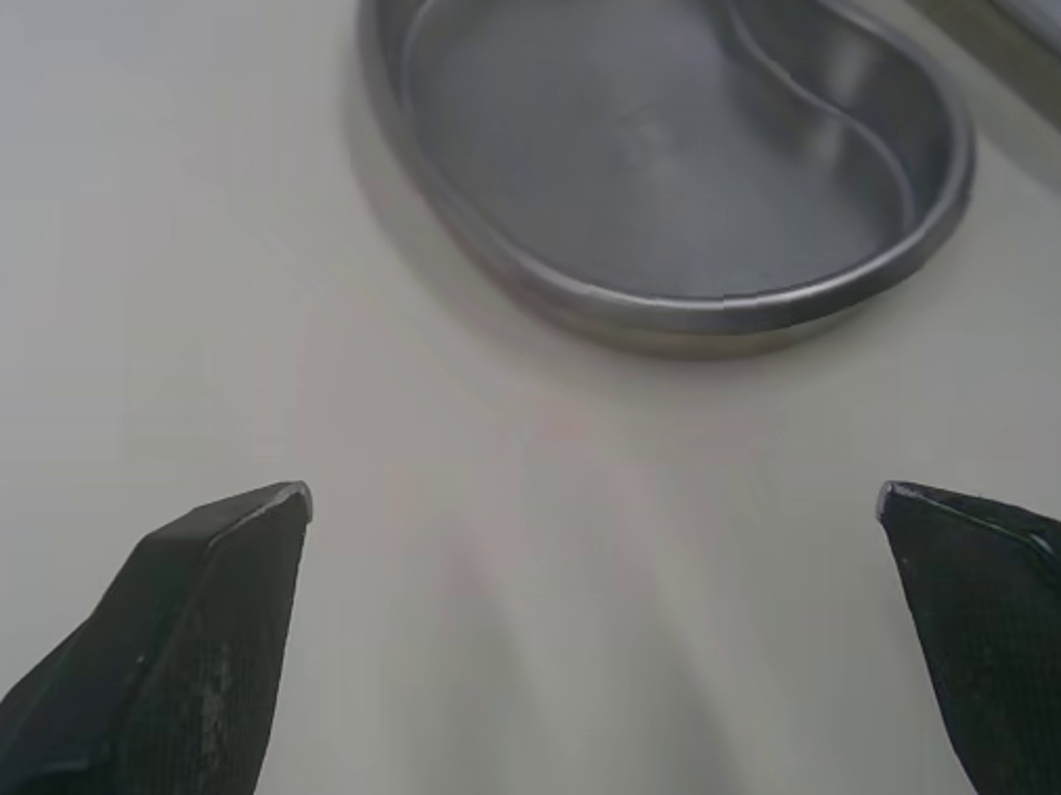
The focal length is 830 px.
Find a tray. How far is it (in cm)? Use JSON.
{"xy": [655, 124], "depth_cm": 20.9}
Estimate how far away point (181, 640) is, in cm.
6.5
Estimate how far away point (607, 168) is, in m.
0.203
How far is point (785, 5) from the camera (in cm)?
20.2
